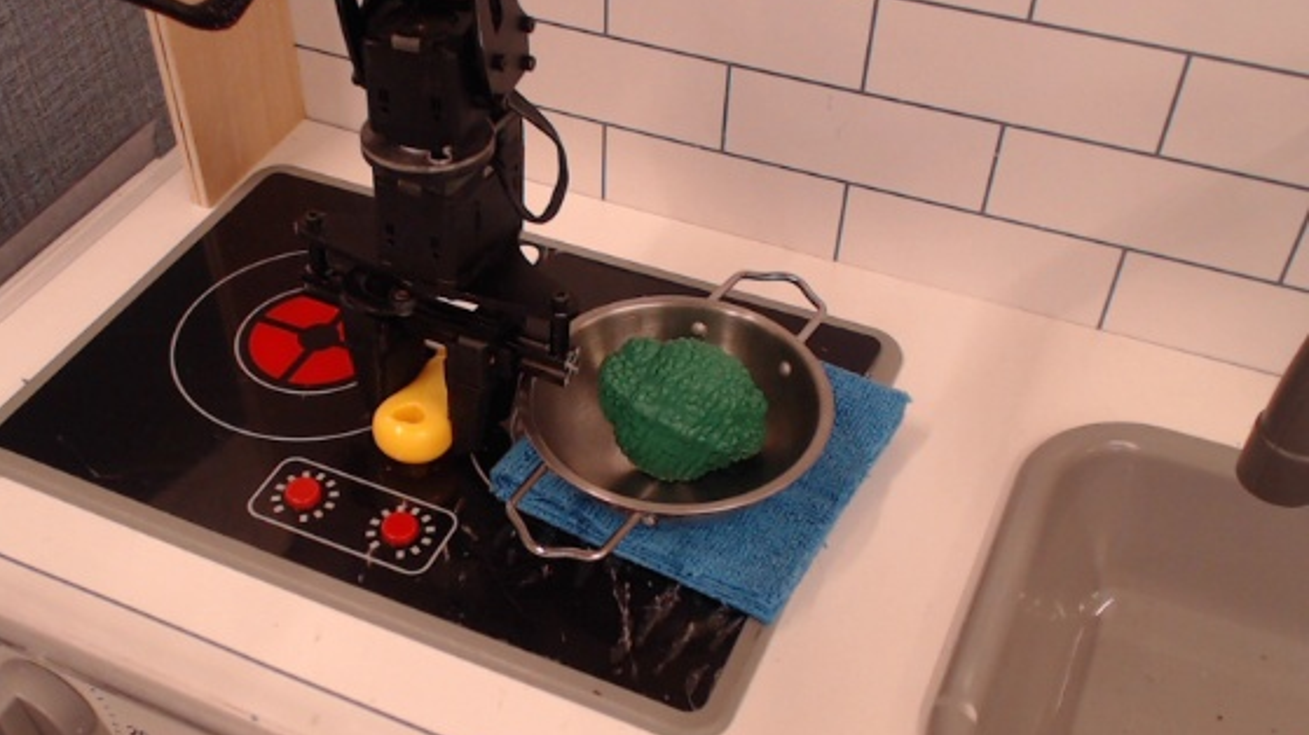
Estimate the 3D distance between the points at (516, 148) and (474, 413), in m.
0.086
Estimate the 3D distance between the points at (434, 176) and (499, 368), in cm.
6.8
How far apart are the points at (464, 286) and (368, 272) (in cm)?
4.2
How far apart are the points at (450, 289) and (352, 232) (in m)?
0.045
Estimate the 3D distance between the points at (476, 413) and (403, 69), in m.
0.116
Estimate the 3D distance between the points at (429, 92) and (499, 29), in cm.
2.7
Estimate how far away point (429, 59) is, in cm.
39.6
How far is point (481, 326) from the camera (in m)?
0.450
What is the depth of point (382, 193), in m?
0.432
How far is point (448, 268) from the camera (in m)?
0.438
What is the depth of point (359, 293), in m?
0.464
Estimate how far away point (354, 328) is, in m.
0.470
